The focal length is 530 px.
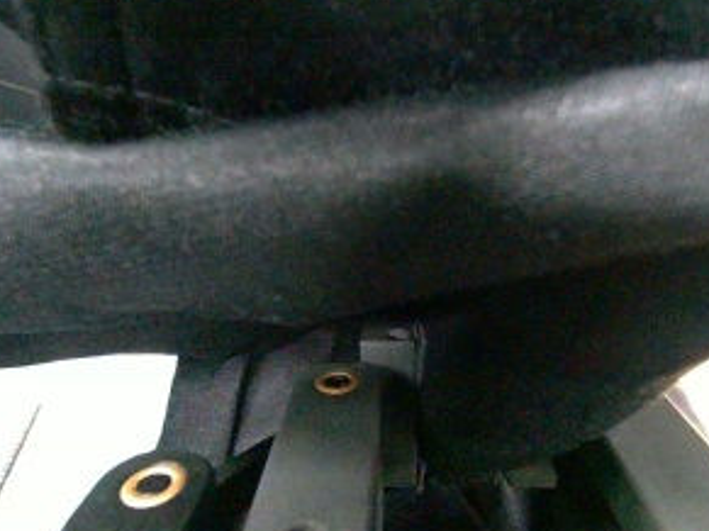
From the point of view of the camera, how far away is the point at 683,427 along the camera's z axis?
64 millimetres

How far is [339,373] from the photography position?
0.081 meters

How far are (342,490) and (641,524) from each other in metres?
0.033

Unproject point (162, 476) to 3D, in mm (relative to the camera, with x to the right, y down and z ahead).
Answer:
(-23, 25, 64)

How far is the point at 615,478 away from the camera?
60 millimetres

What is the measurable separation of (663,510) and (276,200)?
51mm

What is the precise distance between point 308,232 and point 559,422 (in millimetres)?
37

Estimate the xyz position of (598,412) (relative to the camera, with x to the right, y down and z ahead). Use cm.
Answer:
(2.8, 1.7, 5.7)

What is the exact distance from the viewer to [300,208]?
0.048 m

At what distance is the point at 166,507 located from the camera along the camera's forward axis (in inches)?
2.28

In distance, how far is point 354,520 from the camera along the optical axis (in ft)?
0.178

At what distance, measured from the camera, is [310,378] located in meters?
0.080

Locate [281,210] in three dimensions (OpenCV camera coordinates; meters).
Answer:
(-0.006, -0.005, 0.048)

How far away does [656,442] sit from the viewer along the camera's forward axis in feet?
0.204

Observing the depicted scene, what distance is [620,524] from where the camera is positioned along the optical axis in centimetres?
5.7
